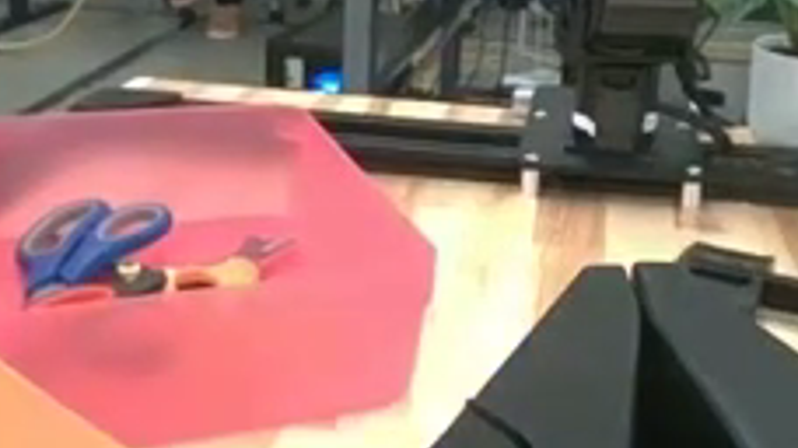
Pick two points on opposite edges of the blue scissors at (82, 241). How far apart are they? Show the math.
Physical size ≈ 7.5 cm
Edges: (20, 259), (169, 218)
Size in the image = √((169 - 20)² + (259 - 218)²) = 155 px
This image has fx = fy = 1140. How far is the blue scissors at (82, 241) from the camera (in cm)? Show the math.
Distance from the camera = focal length · physical size / size in the image = 1140 · 7.5 / 155 = 55.2 cm
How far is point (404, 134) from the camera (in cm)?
82.2
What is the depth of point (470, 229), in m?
0.690
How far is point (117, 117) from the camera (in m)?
0.631
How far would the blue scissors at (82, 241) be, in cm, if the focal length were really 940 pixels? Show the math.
Distance from the camera = focal length · physical size / size in the image = 940 · 7.5 / 155 = 45.5 cm
